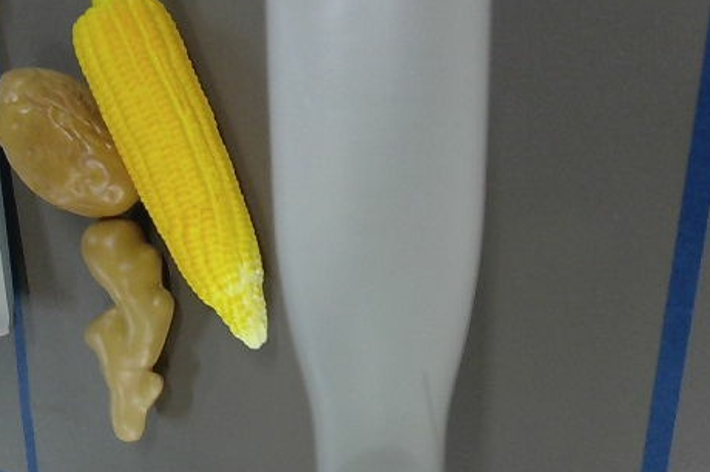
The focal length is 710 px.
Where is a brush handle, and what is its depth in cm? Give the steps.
Position in the image: (378, 17)
Opposite edges: (284, 303), (471, 303)
Apparent span = 471 - 284 = 187 px
Real span: about 3.8 cm
Depth = focal length * real span / apparent span = 710 * 3.8 / 187 = 14.4 cm
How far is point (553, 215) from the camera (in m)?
0.301
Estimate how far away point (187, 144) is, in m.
0.340
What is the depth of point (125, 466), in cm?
46.5
